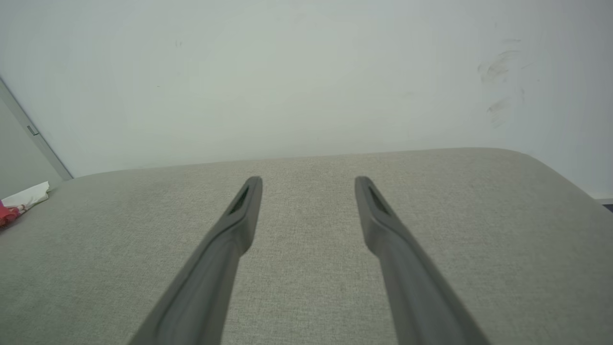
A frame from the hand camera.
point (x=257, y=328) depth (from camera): 20.6 cm.
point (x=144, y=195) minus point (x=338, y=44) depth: -9.7 cm.
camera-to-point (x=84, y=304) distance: 24.7 cm.
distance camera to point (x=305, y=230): 29.5 cm.
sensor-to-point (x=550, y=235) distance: 24.7 cm.
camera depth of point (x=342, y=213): 31.1 cm.
